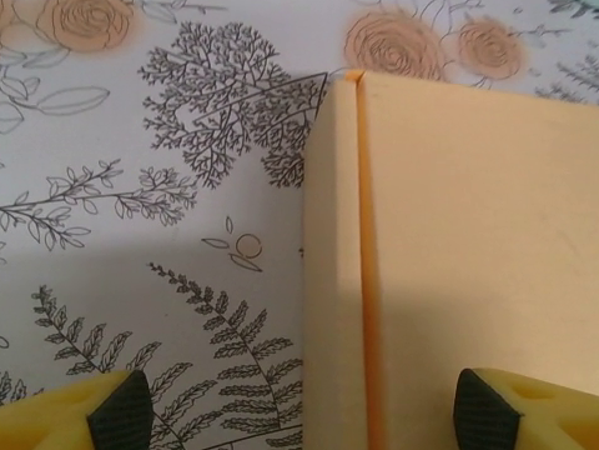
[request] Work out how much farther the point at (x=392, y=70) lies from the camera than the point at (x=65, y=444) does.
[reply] Around 11.0 cm
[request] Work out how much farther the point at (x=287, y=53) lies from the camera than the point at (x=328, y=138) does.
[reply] Around 4.4 cm
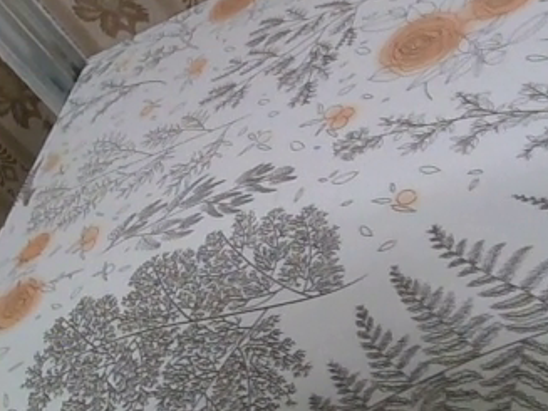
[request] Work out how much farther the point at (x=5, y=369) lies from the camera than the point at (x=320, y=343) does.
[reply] Around 8.0 cm
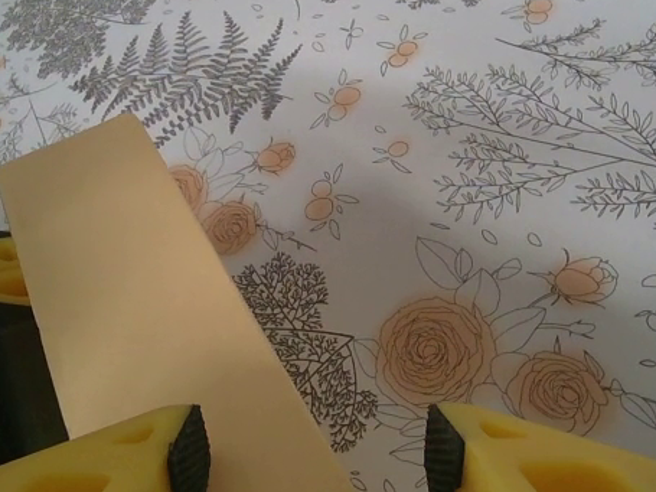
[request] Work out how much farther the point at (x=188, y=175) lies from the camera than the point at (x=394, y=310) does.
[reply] Around 6.7 cm
